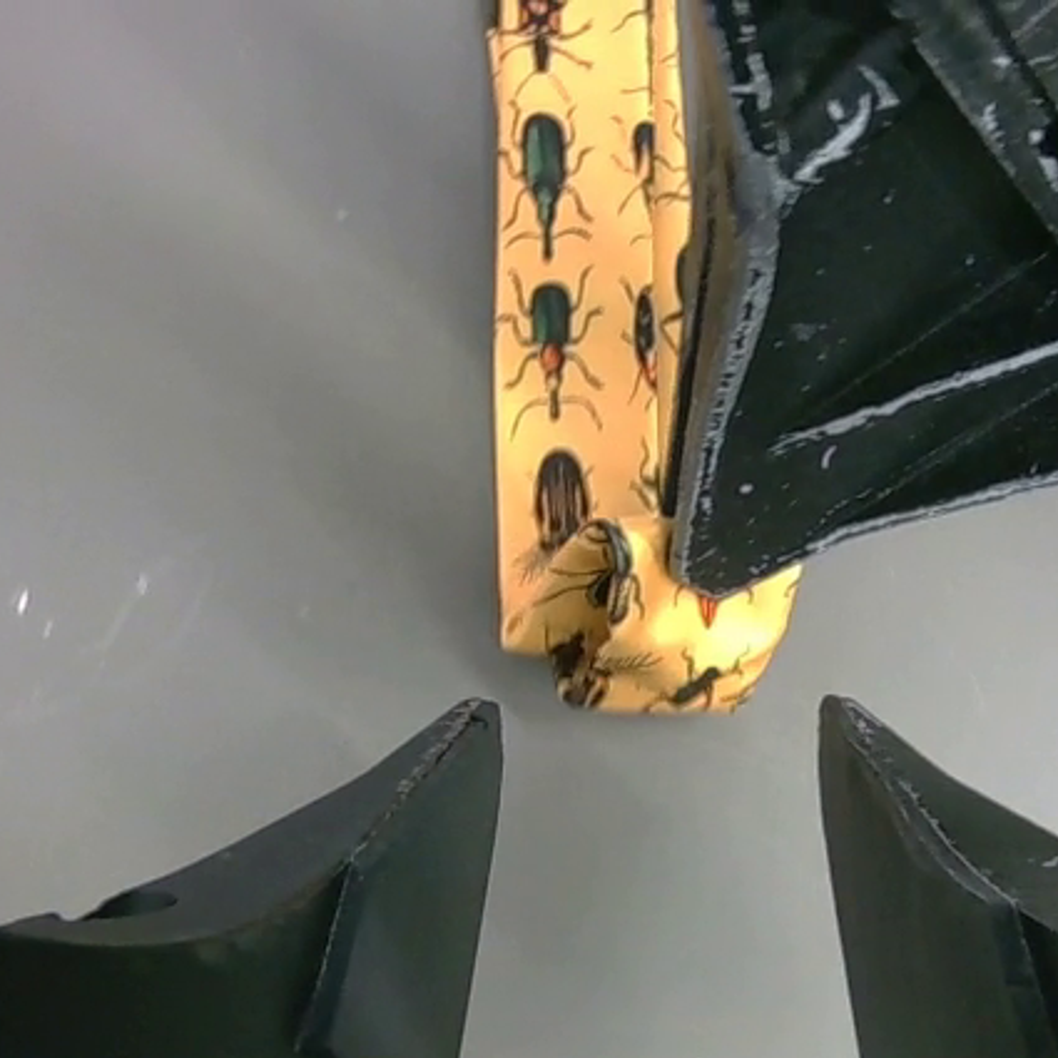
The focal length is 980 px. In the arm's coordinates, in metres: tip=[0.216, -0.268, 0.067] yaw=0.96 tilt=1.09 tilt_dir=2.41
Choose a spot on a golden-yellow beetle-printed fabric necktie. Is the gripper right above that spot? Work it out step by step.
Golden-yellow beetle-printed fabric necktie: pixel (596, 212)
Where the gripper would land: (604, 744)
Offset right in the image ≈ -0.005 m
Offset up in the image ≈ 0.114 m
Image right, in the arm's axes = (cos(yaw), sin(yaw)) = (cos(0.96), sin(0.96)) = (0.574, 0.819)
Image up, in the arm's axes = (-sin(yaw), cos(yaw)) = (-0.819, 0.574)
Move = offset right × image right + offset up × image up = -0.005 × (0.574, 0.819) + 0.114 × (-0.819, 0.574) = (-0.096, 0.061) m
Goal = tip + move = (0.216, -0.268) + (-0.096, 0.061) = (0.120, -0.207) m
Distance to move = √((-0.096)² + 0.061²) = 0.114 m
Lined up (within 0.02 m)? 0.114 ≥ 0.02, so no
